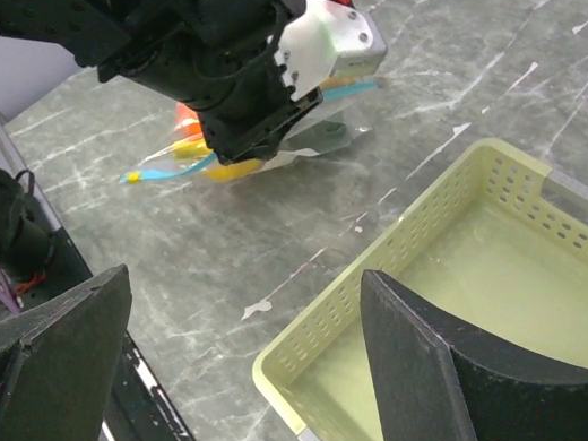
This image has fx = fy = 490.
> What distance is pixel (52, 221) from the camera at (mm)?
605 mm.
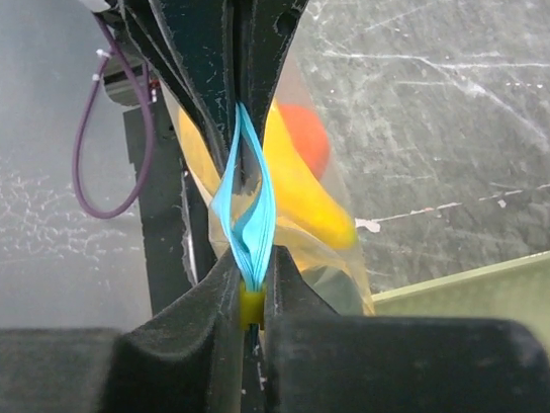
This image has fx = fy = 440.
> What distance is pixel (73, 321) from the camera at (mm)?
490 mm.
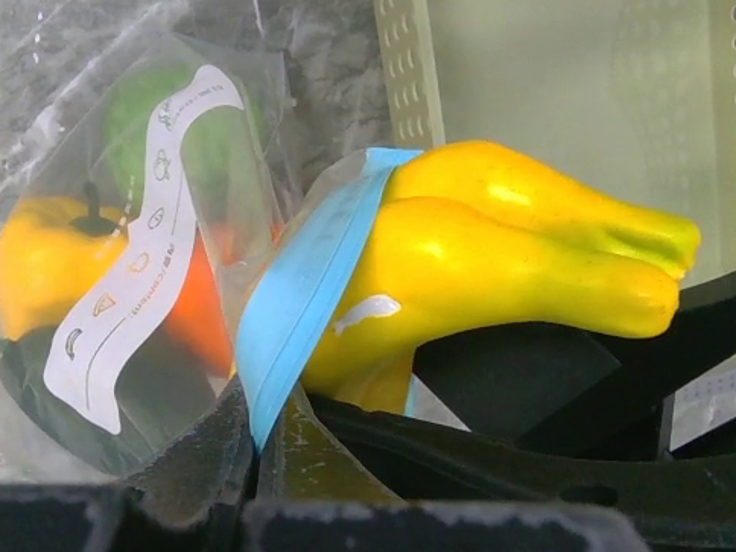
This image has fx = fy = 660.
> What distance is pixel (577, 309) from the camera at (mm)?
150 mm.
